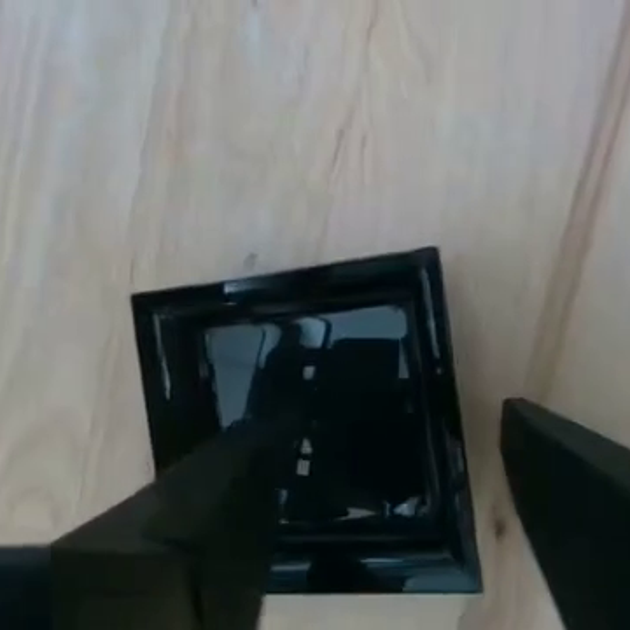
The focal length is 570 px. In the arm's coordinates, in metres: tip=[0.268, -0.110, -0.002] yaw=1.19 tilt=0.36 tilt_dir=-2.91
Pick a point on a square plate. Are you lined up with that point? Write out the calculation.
Square plate: pixel (294, 403)
Where the gripper would land: (387, 419)
Offset right in the picture ≈ -0.015 m
Offset up in the picture ≈ 0.005 m
Picture right, in the arm's axes = (cos(yaw), sin(yaw)) = (cos(1.19), sin(1.19)) = (0.372, 0.928)
Picture up, in the arm's axes = (-sin(yaw), cos(yaw)) = (-0.928, 0.372)
Move = offset right · picture right + offset up · picture up = -0.015 · (0.372, 0.928) + 0.005 · (-0.928, 0.372) = (-0.010, -0.012) m
Target = tip + move = (0.268, -0.110) + (-0.010, -0.012) = (0.258, -0.122) m
Length of the move = √((-0.010)² + (-0.012)²) = 0.016 m
Lined up (within 0.02 m)? 0.016 < 0.02, so yes
